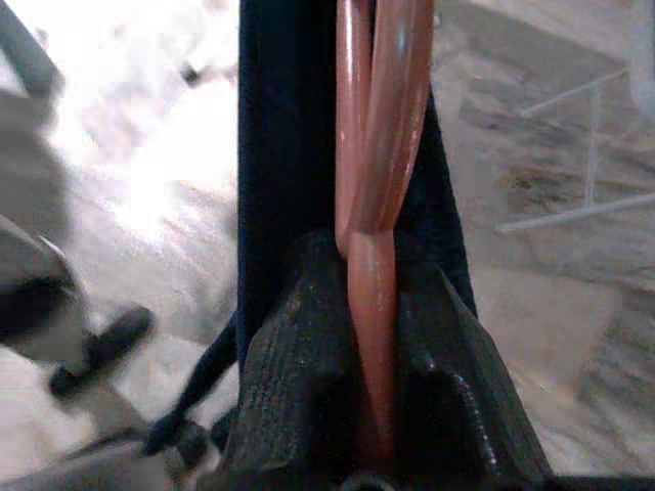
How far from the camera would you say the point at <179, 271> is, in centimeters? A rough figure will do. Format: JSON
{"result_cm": 80}
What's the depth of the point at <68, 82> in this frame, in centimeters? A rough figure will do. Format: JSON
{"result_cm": 97}
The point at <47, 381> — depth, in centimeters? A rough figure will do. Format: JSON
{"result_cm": 68}
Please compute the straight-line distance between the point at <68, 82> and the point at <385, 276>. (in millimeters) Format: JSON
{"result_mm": 1159}
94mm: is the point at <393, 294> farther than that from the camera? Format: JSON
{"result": false}
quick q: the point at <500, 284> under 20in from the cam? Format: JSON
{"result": false}
